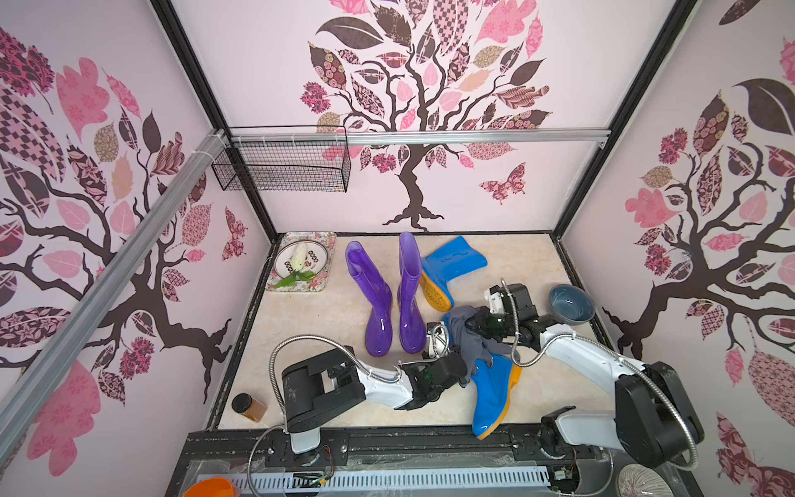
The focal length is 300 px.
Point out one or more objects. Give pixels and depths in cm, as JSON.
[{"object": "white slotted cable duct", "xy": [273, 485], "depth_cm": 70.7}, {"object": "grey-blue bowl", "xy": [570, 306], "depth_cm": 100.4}, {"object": "brown cylinder bottle", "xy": [249, 407], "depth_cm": 73.1}, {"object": "white patterned plate", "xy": [317, 255], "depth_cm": 114.9}, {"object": "orange round object", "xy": [204, 487], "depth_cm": 64.2}, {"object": "black wire basket", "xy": [275, 167], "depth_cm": 123.4}]
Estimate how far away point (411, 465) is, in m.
0.727
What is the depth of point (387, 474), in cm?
71.8
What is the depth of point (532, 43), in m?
0.770
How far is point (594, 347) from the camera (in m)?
0.534
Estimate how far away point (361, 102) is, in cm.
87.8
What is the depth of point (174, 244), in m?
0.739
